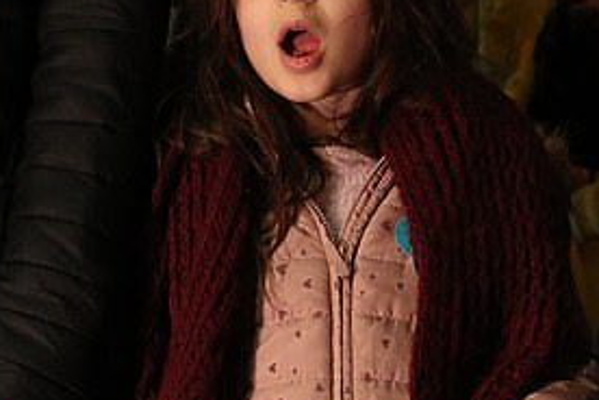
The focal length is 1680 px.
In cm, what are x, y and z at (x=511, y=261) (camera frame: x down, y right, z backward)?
(8, 26, -207)

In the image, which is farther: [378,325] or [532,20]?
[532,20]

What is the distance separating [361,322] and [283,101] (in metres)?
0.33

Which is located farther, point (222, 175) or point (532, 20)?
point (532, 20)

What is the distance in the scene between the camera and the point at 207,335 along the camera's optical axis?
2016 mm

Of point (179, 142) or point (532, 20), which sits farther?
point (532, 20)

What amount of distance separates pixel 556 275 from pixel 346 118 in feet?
1.13

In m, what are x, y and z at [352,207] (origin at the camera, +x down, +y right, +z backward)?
(0.01, 0.07, -2.13)

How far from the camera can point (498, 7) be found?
2808mm

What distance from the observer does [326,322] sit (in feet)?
6.69

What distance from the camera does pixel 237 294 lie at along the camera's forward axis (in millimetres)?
2043

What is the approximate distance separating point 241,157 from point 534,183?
37 centimetres

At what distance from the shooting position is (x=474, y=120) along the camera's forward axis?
2.14 meters

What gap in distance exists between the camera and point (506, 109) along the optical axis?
2181 mm

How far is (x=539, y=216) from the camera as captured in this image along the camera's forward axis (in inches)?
82.3

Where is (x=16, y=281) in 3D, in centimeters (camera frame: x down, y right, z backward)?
(10, -35, -207)

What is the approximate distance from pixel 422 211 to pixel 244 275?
9.2 inches

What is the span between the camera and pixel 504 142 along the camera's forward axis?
7.00 feet

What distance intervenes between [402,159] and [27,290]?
1.61 feet

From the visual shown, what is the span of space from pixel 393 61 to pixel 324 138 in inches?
5.3

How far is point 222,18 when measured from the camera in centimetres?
222
